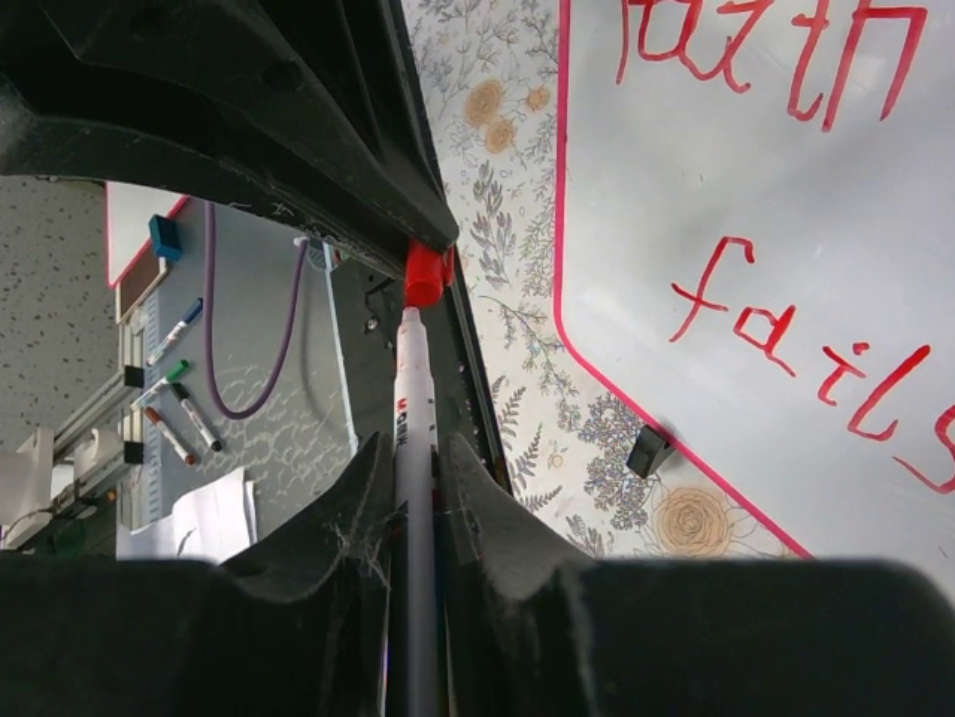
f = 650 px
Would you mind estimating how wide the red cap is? 1.5 cm.
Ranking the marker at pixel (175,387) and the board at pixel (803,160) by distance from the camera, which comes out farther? The marker.
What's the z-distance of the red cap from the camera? 19.4 cm.
